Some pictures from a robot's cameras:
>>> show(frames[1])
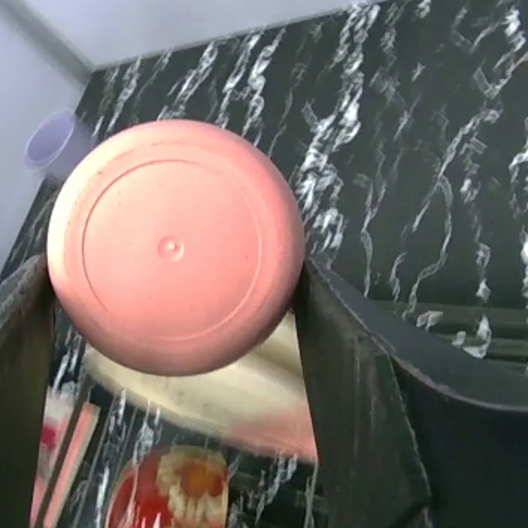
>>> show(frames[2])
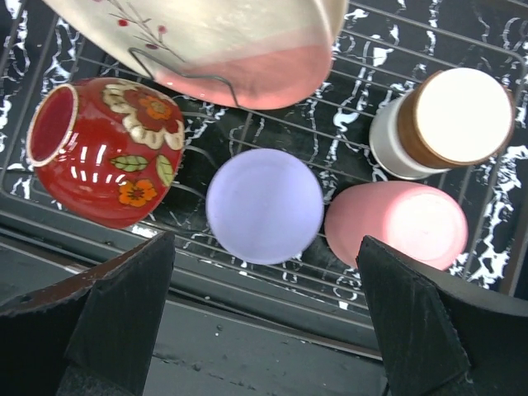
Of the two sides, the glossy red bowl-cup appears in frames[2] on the left.
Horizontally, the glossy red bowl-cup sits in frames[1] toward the left.
